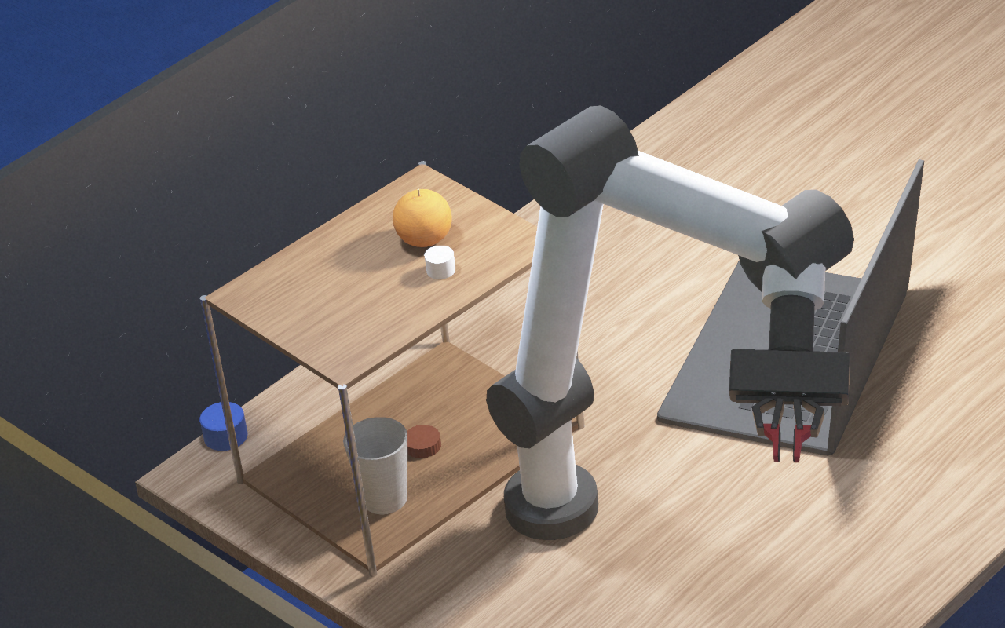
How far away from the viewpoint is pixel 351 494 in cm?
342.8

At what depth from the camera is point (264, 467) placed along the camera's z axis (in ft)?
11.428

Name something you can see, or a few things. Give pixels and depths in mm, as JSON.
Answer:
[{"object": "cylinder", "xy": [218, 426], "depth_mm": 3511}]

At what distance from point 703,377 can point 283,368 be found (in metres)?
0.832

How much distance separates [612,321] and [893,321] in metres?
0.381

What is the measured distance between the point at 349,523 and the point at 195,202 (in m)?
0.661

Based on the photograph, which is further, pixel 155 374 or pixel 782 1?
pixel 782 1

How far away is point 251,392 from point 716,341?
32.69 inches

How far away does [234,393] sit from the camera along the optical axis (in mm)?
4053

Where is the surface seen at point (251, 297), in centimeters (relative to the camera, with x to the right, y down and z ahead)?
(-30.7, -2.1, 328.2)

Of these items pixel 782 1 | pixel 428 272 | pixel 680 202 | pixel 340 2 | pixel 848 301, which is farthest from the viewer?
pixel 782 1

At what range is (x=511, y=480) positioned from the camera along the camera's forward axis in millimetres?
3381

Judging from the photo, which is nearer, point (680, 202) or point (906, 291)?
point (680, 202)

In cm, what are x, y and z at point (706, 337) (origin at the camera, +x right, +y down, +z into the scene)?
(27.4, 3.1, 360.5)

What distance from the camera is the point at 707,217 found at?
295.9cm

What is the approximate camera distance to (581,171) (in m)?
2.897

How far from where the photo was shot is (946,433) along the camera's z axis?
342.9cm

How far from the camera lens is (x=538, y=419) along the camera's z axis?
126.44 inches
